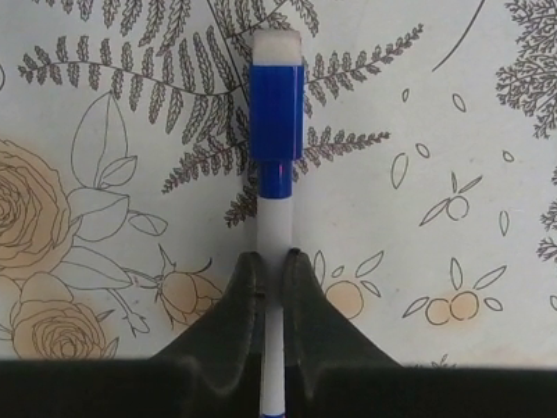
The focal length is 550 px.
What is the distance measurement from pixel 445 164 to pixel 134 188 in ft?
0.274

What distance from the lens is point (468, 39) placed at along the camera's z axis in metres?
0.137

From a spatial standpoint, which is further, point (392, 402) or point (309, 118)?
point (309, 118)

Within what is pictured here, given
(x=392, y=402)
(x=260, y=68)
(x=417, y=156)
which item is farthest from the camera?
(x=417, y=156)

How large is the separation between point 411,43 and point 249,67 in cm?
4.3

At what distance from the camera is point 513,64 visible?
5.52 inches

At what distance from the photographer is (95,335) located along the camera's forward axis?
0.515ft

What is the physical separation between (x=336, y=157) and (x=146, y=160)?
0.050 m

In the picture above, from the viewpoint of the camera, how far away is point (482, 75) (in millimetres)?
141

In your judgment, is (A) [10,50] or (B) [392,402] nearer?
(B) [392,402]

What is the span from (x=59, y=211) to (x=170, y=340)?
0.159 ft

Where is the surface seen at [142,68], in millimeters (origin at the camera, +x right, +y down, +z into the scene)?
(-34, -35, 134)

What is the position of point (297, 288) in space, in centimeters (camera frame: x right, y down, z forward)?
(0.4, 1.6, 11.3)

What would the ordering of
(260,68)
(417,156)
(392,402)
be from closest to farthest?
(392,402)
(260,68)
(417,156)

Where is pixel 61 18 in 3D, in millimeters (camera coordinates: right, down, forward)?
(-52, -45, 129)

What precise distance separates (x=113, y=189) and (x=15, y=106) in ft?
0.102

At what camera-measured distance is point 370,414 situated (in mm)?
32

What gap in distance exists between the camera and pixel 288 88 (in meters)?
0.125

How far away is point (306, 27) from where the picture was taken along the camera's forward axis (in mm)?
134

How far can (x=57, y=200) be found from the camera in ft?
0.470

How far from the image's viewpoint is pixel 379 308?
161 mm

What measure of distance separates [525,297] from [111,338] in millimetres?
123
